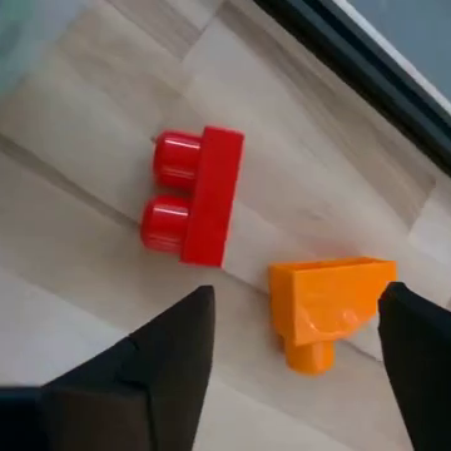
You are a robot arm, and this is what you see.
### Pushing it away from the image centre, which direction does the orange block at (328,305) go: right or left?
Right.

### The orange block at (328,305) would fall on which page of a book spread, left or right, if the image is printed mirrored?
Left.

